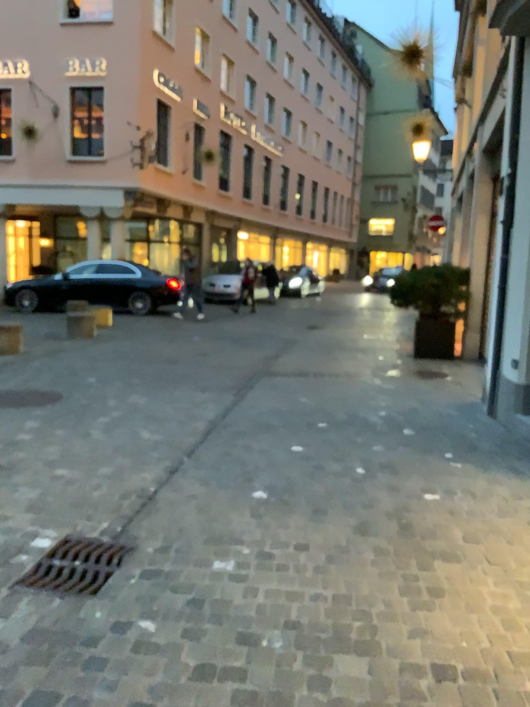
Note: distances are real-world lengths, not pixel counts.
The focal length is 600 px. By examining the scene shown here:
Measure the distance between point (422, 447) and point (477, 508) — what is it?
3.50ft

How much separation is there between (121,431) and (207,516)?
1706 mm

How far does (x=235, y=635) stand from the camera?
2145 millimetres

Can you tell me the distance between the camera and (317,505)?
3318mm

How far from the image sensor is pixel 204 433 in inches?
185

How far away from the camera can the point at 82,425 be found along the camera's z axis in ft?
15.5

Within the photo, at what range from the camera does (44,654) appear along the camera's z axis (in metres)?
2.04

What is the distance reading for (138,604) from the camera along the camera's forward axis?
2352 millimetres

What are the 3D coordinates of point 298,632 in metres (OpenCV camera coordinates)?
(0.12, 1.04, 2.16)

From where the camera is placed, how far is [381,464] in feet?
13.1

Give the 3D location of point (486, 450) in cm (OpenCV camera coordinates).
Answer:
(161, 76, 432)

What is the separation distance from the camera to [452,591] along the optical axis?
245 cm

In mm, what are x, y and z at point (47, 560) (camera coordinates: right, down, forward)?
(-984, 974, 2701)

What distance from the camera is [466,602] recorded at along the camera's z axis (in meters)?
2.38

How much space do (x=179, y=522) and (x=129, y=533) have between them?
0.26 m

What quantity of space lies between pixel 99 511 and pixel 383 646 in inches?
68.8

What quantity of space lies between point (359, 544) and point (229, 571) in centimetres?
67
